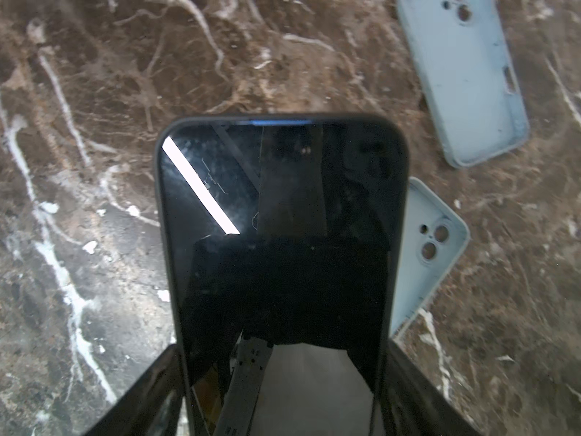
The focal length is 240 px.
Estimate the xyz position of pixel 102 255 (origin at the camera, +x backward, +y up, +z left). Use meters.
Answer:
(-0.176, -0.026, 0.140)

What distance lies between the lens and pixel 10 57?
167mm

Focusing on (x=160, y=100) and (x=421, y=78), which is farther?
(x=421, y=78)

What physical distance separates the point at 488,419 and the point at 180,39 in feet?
1.291

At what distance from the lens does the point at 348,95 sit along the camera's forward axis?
0.202m

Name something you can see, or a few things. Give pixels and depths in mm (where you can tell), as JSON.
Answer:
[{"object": "black phone", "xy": [280, 226]}, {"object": "light-blue phone case", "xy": [431, 241], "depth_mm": 210}]

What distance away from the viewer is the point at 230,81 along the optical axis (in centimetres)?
18.8

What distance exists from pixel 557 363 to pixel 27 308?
1.453ft

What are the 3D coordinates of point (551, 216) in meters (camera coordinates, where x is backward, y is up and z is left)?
(-0.230, 0.002, -0.236)

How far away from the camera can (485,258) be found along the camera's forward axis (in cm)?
22.1

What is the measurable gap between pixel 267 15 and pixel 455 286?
0.861ft

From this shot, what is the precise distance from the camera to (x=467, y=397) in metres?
0.219

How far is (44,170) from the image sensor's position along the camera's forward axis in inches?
6.71

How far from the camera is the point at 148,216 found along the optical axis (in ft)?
0.593

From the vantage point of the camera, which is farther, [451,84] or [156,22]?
[451,84]

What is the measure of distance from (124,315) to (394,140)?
209 mm

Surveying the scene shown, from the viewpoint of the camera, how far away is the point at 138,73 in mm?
179
